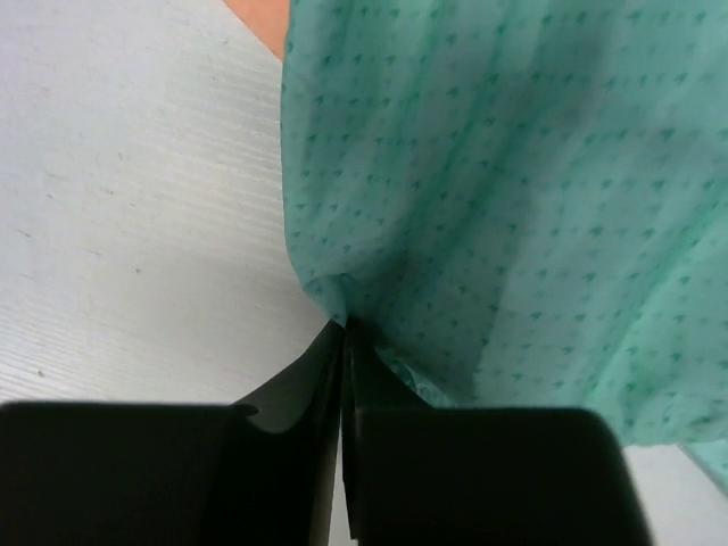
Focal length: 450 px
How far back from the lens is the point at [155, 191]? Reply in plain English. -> I'd say 0.138 m.
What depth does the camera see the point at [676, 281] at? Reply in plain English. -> 0.128 m from the camera.
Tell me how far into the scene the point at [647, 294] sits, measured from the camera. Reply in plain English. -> About 0.130 m.
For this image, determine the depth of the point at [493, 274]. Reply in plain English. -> 0.129 m from the camera.
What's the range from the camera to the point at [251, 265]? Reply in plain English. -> Approximately 0.147 m.
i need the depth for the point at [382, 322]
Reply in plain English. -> That's 0.147 m.
